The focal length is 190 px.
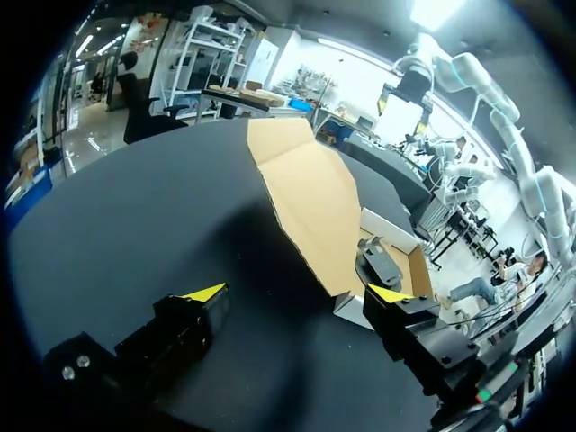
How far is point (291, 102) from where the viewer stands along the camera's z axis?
1.741 m

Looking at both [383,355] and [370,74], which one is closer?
[383,355]

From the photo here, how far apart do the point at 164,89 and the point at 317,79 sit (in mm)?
3492

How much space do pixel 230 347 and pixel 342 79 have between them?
503.2 centimetres

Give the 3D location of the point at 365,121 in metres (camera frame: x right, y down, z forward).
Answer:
(1.603, -2.325, 3.731)

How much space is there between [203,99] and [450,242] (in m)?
3.019

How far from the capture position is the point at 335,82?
359.6cm

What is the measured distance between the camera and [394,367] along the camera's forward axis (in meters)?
0.153

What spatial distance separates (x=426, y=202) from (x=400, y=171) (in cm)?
30.7

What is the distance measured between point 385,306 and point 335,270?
80 mm

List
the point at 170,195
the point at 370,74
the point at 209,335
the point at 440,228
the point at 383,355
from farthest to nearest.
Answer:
the point at 370,74 > the point at 440,228 > the point at 170,195 > the point at 383,355 > the point at 209,335

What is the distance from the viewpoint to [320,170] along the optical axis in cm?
23.8

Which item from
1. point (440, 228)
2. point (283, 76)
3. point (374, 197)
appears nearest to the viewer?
point (374, 197)

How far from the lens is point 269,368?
0.416ft

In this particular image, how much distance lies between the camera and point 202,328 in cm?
6.7

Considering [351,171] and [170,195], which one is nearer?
[170,195]

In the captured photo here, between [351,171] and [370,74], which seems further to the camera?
[370,74]

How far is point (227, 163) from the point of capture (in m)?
0.353

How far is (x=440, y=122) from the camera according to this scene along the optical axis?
9.328 feet

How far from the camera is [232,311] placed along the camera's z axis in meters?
0.156

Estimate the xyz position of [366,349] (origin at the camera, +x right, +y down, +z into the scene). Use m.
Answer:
(0.078, 0.142, 0.167)

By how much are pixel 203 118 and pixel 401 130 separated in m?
4.227

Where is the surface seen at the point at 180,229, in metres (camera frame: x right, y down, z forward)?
(-0.140, 0.008, 0.199)
